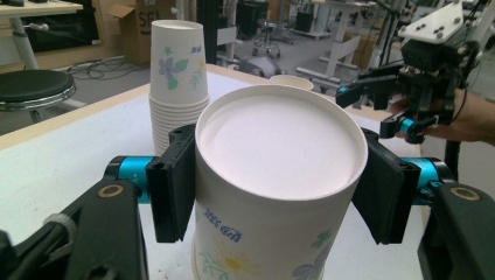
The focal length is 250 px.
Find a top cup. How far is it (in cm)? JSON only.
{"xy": [178, 76], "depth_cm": 26.8}
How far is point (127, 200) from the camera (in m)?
0.063
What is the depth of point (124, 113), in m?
0.441
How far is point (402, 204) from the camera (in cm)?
7.3
